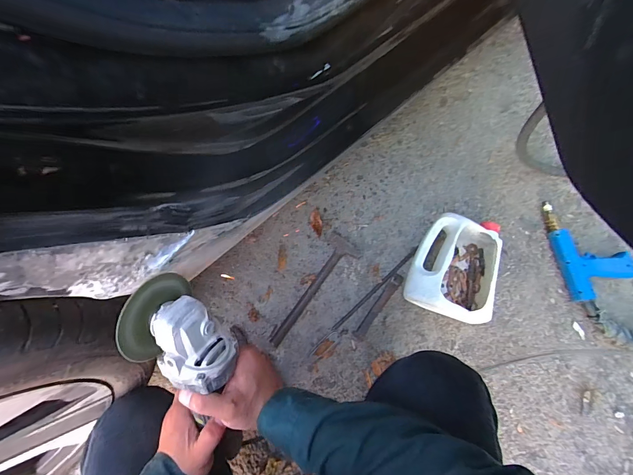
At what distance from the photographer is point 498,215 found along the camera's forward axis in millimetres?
802

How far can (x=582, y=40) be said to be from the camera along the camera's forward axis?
0.28 meters

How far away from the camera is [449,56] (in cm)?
57.6

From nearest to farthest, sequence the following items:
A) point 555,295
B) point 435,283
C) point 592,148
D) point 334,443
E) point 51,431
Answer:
1. point 592,148
2. point 334,443
3. point 51,431
4. point 435,283
5. point 555,295

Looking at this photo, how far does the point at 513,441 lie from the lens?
64.4 centimetres

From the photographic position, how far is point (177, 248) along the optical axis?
1.109ft

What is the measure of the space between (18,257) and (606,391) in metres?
0.98

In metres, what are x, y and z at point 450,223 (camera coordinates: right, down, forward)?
(0.304, -0.030, 0.727)

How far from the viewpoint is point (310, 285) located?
74.7cm

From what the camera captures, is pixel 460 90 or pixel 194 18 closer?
pixel 194 18

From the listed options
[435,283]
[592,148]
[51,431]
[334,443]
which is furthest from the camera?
[435,283]

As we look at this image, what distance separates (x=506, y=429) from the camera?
0.65 m

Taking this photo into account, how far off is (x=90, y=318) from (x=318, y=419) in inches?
11.41

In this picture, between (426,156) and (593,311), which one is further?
(426,156)

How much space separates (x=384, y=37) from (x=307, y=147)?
0.23 m

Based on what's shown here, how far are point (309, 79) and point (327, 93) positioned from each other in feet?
0.10

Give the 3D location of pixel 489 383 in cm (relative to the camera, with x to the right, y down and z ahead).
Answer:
(37.4, 31.6, 67.9)

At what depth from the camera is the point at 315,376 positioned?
2.259 feet

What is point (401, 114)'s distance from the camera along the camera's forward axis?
901 mm

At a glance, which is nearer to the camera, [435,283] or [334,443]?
[334,443]

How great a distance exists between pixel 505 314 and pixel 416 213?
30.8 centimetres

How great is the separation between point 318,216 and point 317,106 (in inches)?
14.26

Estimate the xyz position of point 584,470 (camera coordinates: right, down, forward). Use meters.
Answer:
(0.541, 0.472, 0.625)
